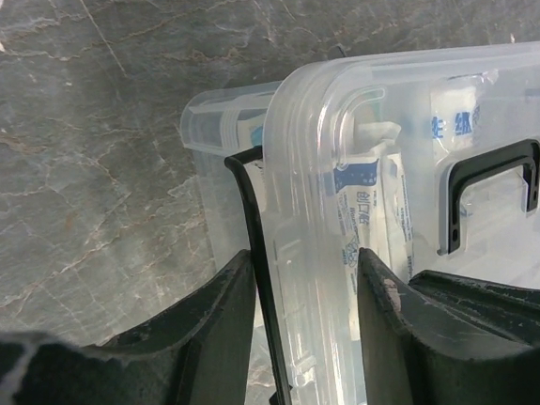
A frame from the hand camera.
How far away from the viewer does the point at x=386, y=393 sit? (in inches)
3.2 inches
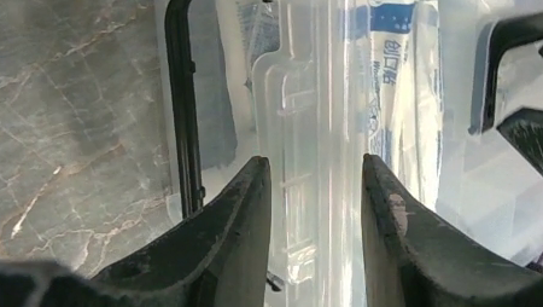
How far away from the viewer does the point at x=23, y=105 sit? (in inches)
8.5 inches
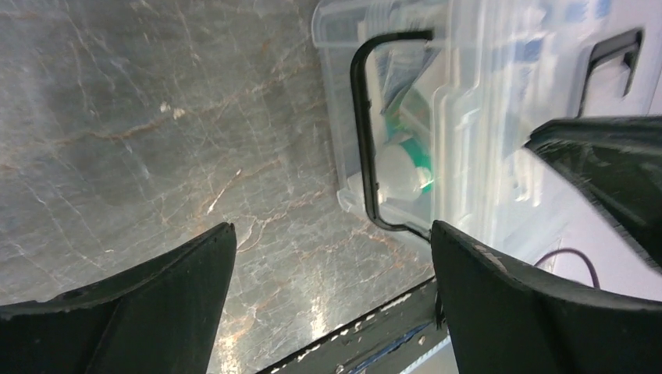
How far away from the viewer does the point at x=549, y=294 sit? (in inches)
2.8 inches
